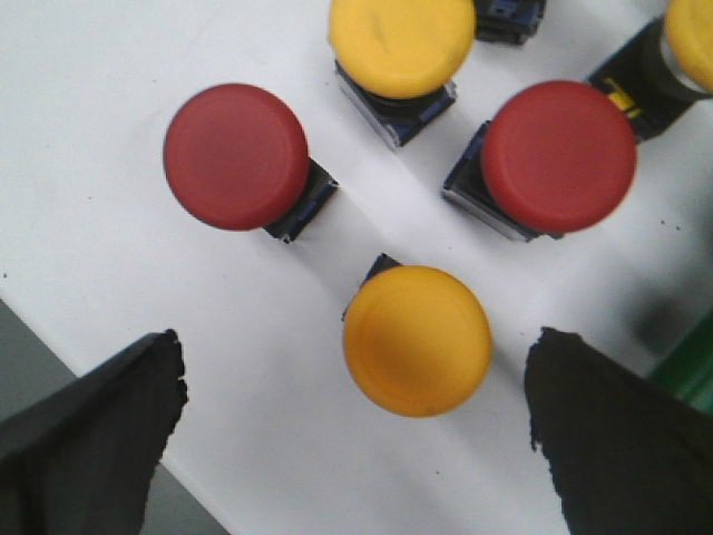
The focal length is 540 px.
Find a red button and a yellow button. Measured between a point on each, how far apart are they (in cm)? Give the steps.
Red button: pixel (236, 158), depth ≈ 14.1 cm
Yellow button: pixel (417, 329), depth ≈ 13.7 cm
Offset in the image plane ≈ 6.3 cm
Depth offset = 14.1 − 13.7 = 0.4 cm
Straight-line distance = √(offset in the image plane² + depth offset²) = √(6.3² + 0.4²) = 6.3 cm
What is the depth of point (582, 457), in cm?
9.3
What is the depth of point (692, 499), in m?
0.066
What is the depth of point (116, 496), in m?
0.086
